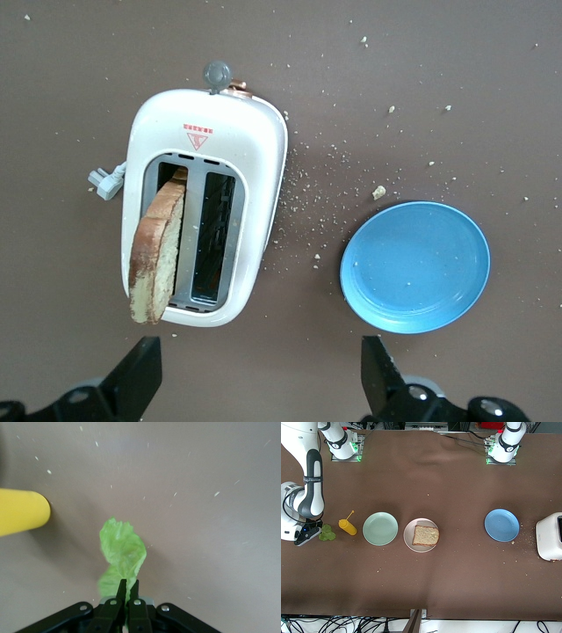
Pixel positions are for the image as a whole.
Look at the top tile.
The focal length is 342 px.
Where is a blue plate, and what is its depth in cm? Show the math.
Location: (415, 265)
Edge pixels: (340, 267), (489, 267)
Size in pixels = 489 − 340 = 149 px
True size ≈ 19.6 cm
Distance from the camera = focal length × true size ÷ size in pixels = 342 × 19.6 ÷ 149 = 45.0 cm
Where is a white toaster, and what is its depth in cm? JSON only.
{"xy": [255, 157], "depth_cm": 27.7}
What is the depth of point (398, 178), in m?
0.439
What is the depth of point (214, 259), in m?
0.352
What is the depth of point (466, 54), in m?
0.390
